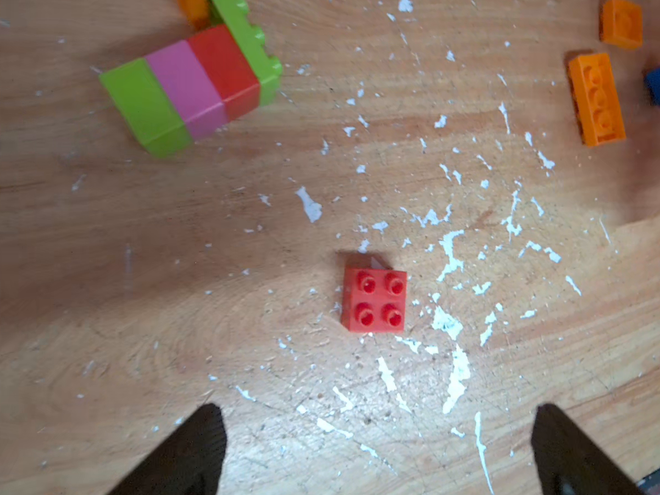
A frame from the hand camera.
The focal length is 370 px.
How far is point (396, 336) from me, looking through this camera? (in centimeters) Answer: 22.7 centimeters
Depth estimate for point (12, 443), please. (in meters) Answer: 0.188 meters
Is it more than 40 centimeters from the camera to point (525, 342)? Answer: no
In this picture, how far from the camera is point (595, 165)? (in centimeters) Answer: 26.2 centimeters
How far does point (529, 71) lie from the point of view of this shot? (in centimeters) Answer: 24.9 centimeters
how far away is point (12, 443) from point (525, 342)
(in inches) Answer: 11.0 inches
